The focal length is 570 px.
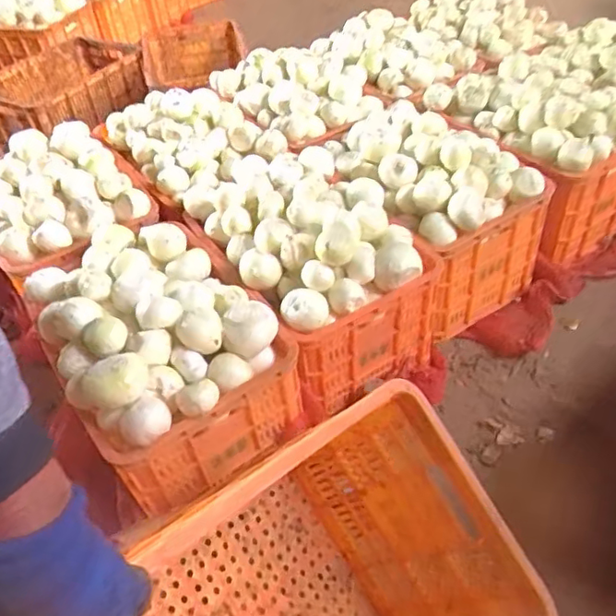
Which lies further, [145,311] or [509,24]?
[509,24]

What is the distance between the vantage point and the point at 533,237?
4.553 feet

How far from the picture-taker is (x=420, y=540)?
0.805m

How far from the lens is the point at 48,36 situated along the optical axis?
2.445 metres

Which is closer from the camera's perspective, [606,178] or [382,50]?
[606,178]

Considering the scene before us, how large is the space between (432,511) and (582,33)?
4.972 feet

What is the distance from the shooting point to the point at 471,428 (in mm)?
1237

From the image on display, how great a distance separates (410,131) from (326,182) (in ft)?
0.794

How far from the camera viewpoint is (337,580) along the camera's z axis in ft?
2.923

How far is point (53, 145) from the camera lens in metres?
1.489

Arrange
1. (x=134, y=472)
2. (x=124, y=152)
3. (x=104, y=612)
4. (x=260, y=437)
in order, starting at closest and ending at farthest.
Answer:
(x=104, y=612)
(x=134, y=472)
(x=260, y=437)
(x=124, y=152)

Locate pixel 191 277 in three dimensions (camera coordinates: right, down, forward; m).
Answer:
(-0.229, -0.061, 1.127)

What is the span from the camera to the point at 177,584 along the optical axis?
75.8 cm

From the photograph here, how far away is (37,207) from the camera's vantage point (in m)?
1.298

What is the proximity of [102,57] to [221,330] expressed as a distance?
182.4cm

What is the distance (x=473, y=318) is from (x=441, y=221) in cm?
33.2

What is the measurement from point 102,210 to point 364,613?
3.262 feet

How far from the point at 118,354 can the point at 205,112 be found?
2.953 ft

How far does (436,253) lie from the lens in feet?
3.846

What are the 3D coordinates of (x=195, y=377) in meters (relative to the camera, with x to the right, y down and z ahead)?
(-0.187, 0.116, 0.959)

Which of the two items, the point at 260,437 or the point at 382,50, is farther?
the point at 382,50

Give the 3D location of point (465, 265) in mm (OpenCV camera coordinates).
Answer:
(353, -96, 1291)

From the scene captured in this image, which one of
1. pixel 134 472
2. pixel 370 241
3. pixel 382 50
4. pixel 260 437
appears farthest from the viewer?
pixel 382 50
